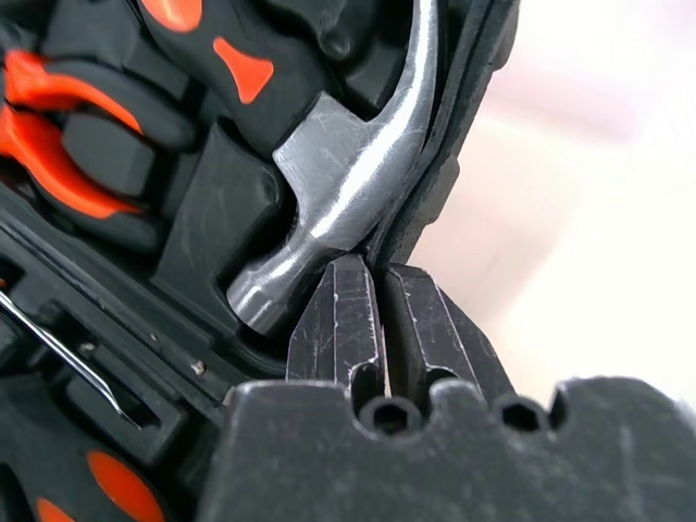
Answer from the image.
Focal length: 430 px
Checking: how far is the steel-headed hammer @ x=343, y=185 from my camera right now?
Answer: 4.1 inches
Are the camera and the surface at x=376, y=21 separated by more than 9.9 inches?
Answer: no
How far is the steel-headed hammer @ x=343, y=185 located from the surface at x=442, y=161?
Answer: 0.9 inches
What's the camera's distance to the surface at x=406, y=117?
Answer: 3.8 inches
